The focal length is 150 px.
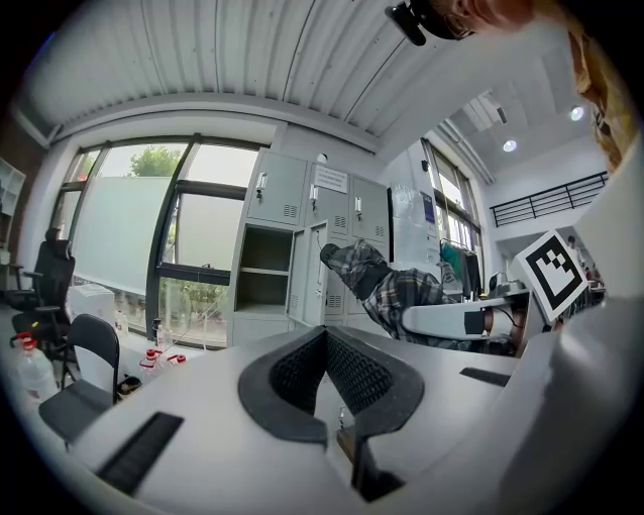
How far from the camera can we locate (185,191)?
1176 mm

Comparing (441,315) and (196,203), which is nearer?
(441,315)

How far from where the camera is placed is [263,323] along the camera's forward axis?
2.223 ft

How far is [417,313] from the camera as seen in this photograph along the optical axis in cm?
12.8

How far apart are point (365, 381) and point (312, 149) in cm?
181.2

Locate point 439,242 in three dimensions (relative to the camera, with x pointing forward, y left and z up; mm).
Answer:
(1976, -1784, 219)

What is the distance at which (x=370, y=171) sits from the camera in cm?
166.3

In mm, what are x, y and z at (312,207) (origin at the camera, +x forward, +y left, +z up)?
(825, 54, 280)

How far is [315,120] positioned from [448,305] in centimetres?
196.0

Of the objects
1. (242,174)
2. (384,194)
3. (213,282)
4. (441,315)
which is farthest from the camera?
(242,174)

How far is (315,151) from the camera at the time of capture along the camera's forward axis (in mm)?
1424

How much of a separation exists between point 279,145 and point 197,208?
3.404 feet

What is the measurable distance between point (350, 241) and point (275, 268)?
59.7 cm

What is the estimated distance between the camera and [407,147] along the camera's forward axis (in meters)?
1.492

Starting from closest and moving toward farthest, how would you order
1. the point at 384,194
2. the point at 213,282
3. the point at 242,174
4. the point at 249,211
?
1. the point at 249,211
2. the point at 384,194
3. the point at 213,282
4. the point at 242,174

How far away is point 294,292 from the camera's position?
0.716 metres

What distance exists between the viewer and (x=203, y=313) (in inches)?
47.83

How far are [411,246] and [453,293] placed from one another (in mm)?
1207

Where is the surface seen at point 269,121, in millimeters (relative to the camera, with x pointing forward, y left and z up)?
(1248, 564, 1443)

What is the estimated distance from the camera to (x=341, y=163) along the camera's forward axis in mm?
1525

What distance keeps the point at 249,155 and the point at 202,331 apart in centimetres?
199.8

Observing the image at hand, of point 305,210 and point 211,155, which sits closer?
point 305,210

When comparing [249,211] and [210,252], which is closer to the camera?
[249,211]
